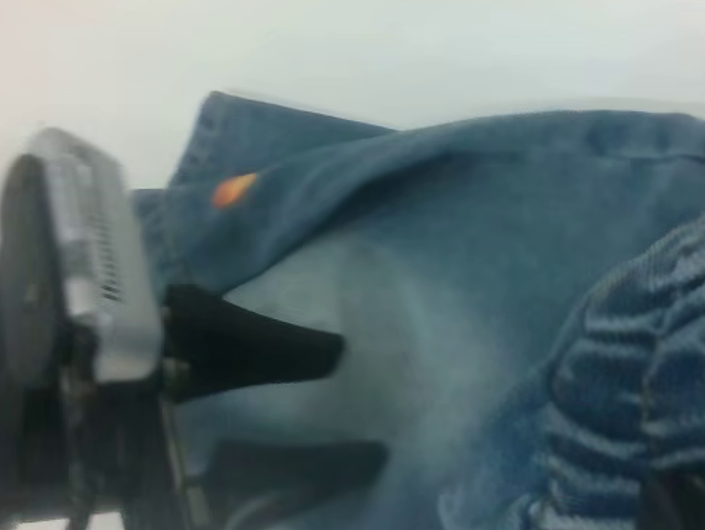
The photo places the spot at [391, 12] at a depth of 0.43 metres.
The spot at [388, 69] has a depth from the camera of 0.42 metres.
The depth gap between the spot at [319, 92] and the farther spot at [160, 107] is 0.08 metres.
